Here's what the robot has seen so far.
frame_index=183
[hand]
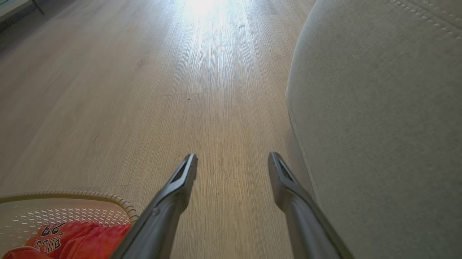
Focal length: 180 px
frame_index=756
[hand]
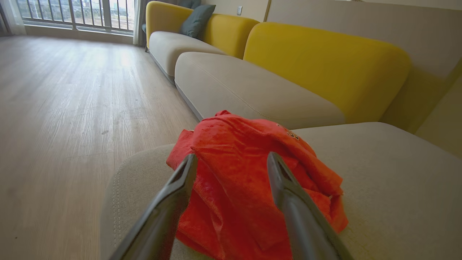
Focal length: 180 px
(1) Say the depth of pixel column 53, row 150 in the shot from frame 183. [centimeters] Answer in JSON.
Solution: {"answer_cm": 49.1}
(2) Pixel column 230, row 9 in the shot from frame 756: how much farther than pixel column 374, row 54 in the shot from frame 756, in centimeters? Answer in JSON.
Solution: {"answer_cm": 140.6}
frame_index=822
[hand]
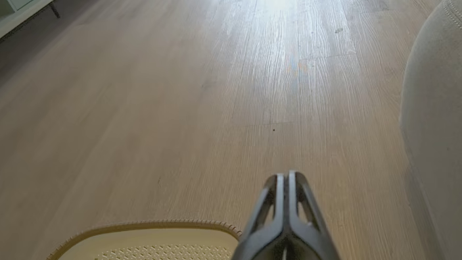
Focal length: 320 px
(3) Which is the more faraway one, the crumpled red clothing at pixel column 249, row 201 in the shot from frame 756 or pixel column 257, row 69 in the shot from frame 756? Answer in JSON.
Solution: {"answer": "pixel column 257, row 69 in the shot from frame 756"}
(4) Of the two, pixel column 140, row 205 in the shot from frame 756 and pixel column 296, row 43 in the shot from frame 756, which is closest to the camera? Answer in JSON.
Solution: {"answer": "pixel column 140, row 205 in the shot from frame 756"}
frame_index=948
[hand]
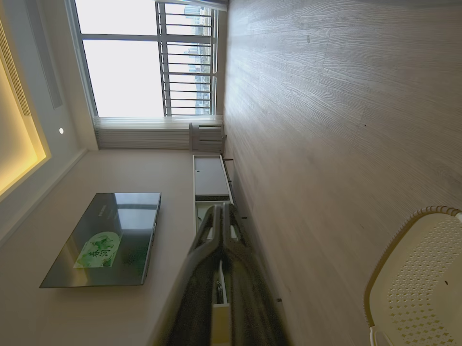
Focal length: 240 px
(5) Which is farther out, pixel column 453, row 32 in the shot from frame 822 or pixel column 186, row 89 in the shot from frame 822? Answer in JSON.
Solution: {"answer": "pixel column 186, row 89 in the shot from frame 822"}
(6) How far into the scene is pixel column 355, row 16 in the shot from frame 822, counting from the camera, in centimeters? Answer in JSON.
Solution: {"answer_cm": 113.7}
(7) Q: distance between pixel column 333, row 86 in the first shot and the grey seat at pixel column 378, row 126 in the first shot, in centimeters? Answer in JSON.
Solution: {"answer_cm": 7.3}
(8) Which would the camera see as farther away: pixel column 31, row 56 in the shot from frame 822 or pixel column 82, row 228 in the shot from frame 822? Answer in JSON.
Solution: {"answer": "pixel column 31, row 56 in the shot from frame 822"}
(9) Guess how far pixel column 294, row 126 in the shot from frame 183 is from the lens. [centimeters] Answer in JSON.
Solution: {"answer_cm": 32.0}
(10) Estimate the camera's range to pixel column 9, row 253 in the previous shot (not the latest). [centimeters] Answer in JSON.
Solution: {"answer_cm": 73.2}
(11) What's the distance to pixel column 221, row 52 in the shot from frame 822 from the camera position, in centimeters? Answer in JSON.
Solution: {"answer_cm": 117.0}
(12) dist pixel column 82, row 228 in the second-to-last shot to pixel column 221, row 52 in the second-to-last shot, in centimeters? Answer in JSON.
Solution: {"answer_cm": 71.0}
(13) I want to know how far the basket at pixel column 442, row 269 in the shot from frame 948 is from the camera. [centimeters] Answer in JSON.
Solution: {"answer_cm": 39.7}
